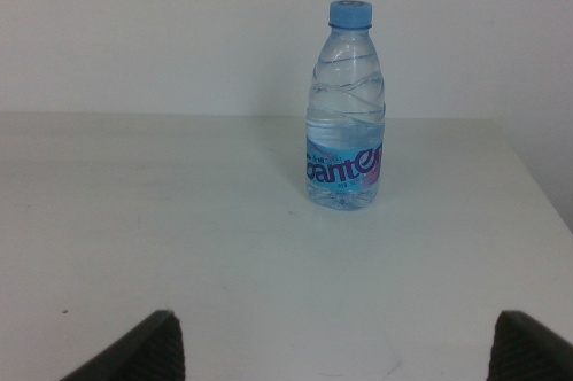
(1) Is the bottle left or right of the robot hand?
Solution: Right
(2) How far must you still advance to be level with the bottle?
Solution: Approx. 31.0 cm
